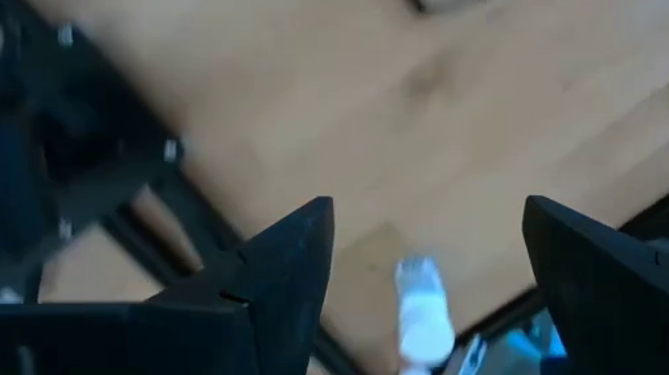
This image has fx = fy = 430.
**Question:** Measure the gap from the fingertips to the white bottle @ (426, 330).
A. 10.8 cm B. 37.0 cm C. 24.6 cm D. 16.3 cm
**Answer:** C. 24.6 cm

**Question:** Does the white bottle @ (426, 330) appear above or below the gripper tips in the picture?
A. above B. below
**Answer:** B. below

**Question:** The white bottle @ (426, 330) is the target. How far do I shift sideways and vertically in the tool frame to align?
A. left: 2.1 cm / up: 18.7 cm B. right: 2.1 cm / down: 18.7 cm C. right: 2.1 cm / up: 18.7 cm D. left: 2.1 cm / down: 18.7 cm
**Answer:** B. right: 2.1 cm / down: 18.7 cm

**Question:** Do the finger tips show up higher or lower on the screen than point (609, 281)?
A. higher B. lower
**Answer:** A. higher

